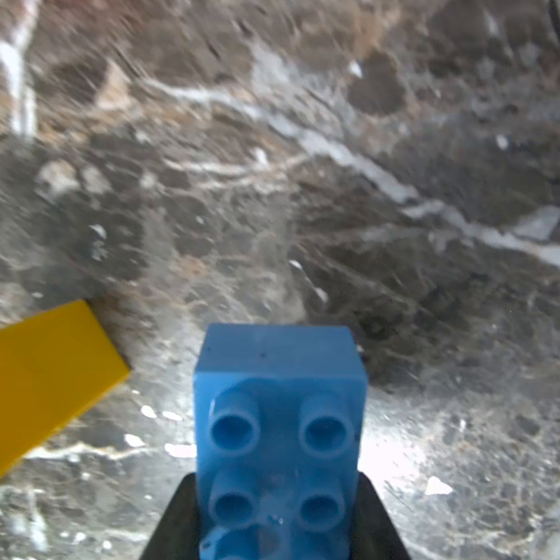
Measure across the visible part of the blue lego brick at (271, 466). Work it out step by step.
True size ≈ 3.0 cm
Edge pixels: (197, 466), (356, 466)
Size in pixels = 356 − 197 = 159 px
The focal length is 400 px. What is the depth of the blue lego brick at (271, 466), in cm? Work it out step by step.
Depth = focal length × true size / size in pixels = 400 × 3.0 / 159 = 7.5 cm
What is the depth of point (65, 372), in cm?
12.1
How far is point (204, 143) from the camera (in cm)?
12.9
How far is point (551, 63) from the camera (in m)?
0.11
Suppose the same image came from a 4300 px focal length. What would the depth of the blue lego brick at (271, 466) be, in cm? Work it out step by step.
Depth = focal length × true size / size in pixels = 4300 × 3.0 / 159 = 81.1 cm
